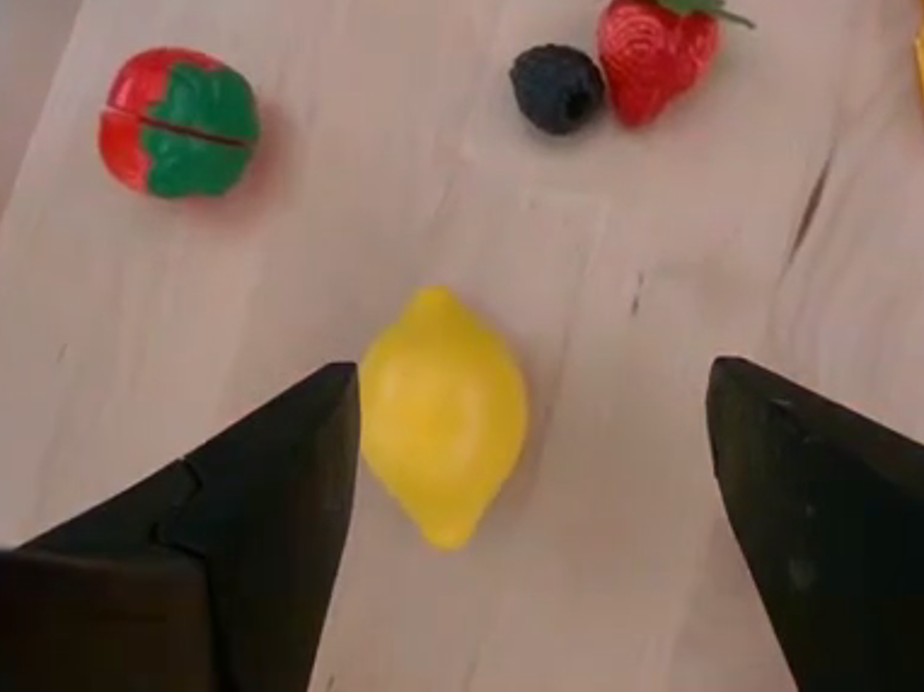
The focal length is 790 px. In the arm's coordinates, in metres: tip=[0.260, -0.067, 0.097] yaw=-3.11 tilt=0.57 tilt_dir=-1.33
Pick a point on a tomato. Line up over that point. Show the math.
Tomato: at (177, 122)
Going straight down, the gripper lands at: (535, 414)
Error right in the picture ≈ -0.090 m
Error up in the picture ≈ 0.076 m
Picture right, in the arm's axes = (cos(yaw), sin(yaw)) = (cos(-3.11), sin(-3.11)) = (-1.000, -0.032)
Picture up, in the arm's axes = (-sin(yaw), cos(yaw)) = (0.032, -1.000)
Move = error right × picture right + error up × picture up = -0.090 × (-1.000, -0.032) + 0.076 × (0.032, -1.000) = (0.092, -0.073) m
Target = tip + move = (0.260, -0.067) + (0.092, -0.073) = (0.352, -0.140) m
Length of the move = √(0.092² + (-0.073)²) = 0.117 m
Already lined up (within 0.02 m)? 0.117 ≥ 0.02, so no
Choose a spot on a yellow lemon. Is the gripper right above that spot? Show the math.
Yellow lemon: at (439, 414)
Going straight down, the gripper lands at: (535, 414)
Error right in the picture ≈ -0.022 m
Error up in the picture ≈ 0.000 m
Picture right, in the arm's axes = (cos(yaw), sin(yaw)) = (cos(-3.11), sin(-3.11)) = (-1.000, -0.032)
Picture up, in the arm's axes = (-sin(yaw), cos(yaw)) = (0.032, -1.000)
Move = error right × picture right + error up × picture up = -0.022 × (-1.000, -0.032) + 0.000 × (0.032, -1.000) = (0.022, 0.001) m
Target = tip + move = (0.260, -0.067) + (0.022, 0.001) = (0.282, -0.066) m
Length of the move = √(0.022² + 0.001²) = 0.022 m
Lined up (within 0.02 m)? 0.022 ≥ 0.02, so no
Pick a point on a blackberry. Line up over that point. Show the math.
Blackberry: at (557, 90)
Going straight down, the gripper lands at: (535, 414)
Error right in the picture ≈ 0.009 m
Error up in the picture ≈ 0.086 m
Picture right, in the arm's axes = (cos(yaw), sin(yaw)) = (cos(-3.11), sin(-3.11)) = (-1.000, -0.032)
Picture up, in the arm's axes = (-sin(yaw), cos(yaw)) = (0.032, -1.000)
Move = error right × picture right + error up × picture up = 0.009 × (-1.000, -0.032) + 0.086 × (0.032, -1.000) = (-0.006, -0.086) m
Target = tip + move = (0.260, -0.067) + (-0.006, -0.086) = (0.254, -0.153) m
Length of the move = √((-0.006)² + (-0.086)²) = 0.086 m
Already lined up (within 0.02 m)? 0.086 ≥ 0.02, so no
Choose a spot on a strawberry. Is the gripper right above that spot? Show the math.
Strawberry: at (656, 35)
Going straight down, the gripper lands at: (535, 414)
Error right in the picture ≈ 0.034 m
Error up in the picture ≈ 0.095 m
Picture right, in the arm's axes = (cos(yaw), sin(yaw)) = (cos(-3.11), sin(-3.11)) = (-1.000, -0.032)
Picture up, in the arm's axes = (-sin(yaw), cos(yaw)) = (0.032, -1.000)
Move = error right × picture right + error up × picture up = 0.034 × (-1.000, -0.032) + 0.095 × (0.032, -1.000) = (-0.031, -0.096) m
Target = tip + move = (0.260, -0.067) + (-0.031, -0.096) = (0.229, -0.163) m
Length of the move = √((-0.031)² + (-0.096)²) = 0.101 m
Lined up (within 0.02 m)? 0.101 ≥ 0.02, so no
